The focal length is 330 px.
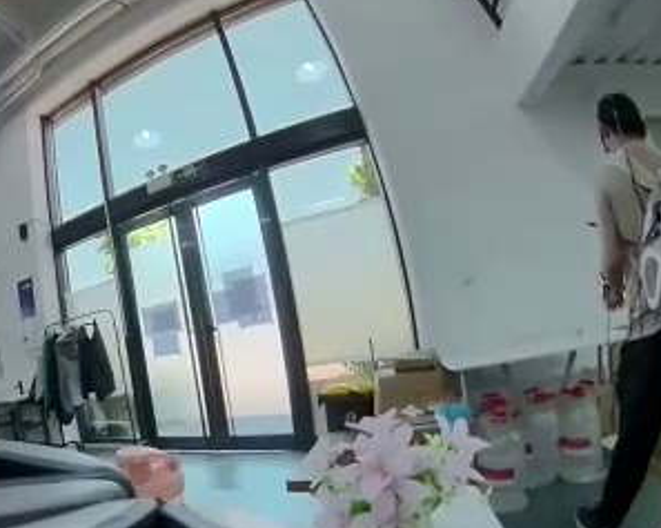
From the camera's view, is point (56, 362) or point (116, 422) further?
point (116, 422)

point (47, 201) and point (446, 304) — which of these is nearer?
point (446, 304)

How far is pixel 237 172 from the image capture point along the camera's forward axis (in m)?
2.899

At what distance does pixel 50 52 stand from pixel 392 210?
380.0 cm

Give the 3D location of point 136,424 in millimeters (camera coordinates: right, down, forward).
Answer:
(-1734, 1515, 2569)

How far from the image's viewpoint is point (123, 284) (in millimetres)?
2792

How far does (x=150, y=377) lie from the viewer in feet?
8.973

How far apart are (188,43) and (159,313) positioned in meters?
2.847

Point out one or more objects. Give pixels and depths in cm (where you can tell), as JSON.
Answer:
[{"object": "person", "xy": [659, 328]}, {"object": "pink cup", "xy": [154, 473], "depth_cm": 30.1}]

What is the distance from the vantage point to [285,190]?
2940 mm

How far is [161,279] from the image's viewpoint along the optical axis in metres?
2.861

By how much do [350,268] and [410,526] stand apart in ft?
8.298

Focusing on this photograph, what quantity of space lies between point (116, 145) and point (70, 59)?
4.292 ft

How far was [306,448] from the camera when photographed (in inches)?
101.50

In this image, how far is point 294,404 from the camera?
264.7 centimetres

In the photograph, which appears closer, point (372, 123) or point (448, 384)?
point (448, 384)

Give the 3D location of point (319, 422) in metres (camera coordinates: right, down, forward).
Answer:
(-0.020, 1.236, 2.599)

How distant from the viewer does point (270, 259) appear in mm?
2836
